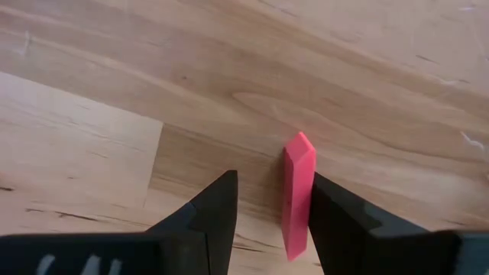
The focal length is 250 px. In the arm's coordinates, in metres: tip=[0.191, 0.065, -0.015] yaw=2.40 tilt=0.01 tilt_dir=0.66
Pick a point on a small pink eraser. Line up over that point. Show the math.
Small pink eraser: pixel (299, 149)
Going straight down, the gripper lands at: (273, 179)
Offset right in the image: about 0.008 m
Offset up in the image: about 0.019 m
Image right, in the arm's axes = (cos(yaw), sin(yaw)) = (cos(2.40), sin(2.40)) = (-0.737, 0.675)
Image up, in the arm's axes = (-sin(yaw), cos(yaw)) = (-0.675, -0.737)
Move = offset right * image right + offset up * image up = 0.008 * (-0.737, 0.675) + 0.019 * (-0.675, -0.737) = (-0.019, -0.009) m
Goal = tip + move = (0.191, 0.065) + (-0.019, -0.009) = (0.172, 0.056) m
Distance to move = sqrt((-0.019)^2 + (-0.009)^2) = 0.021 m
Lined up before moving (within 0.02 m)? 0.021 >= 0.02, so no
